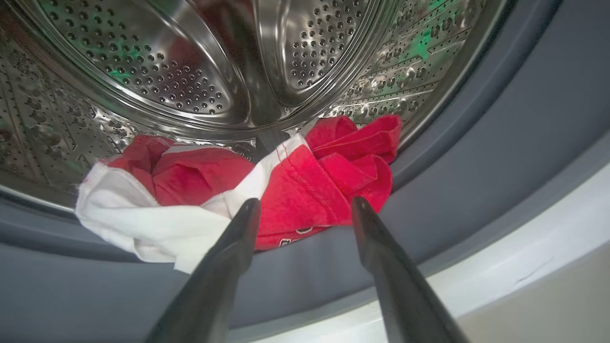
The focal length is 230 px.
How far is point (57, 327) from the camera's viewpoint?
120 mm

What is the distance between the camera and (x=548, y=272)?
0.411 ft

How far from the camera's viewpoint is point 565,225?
0.363ft

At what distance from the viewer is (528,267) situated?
0.127 metres

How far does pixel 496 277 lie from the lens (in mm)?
136
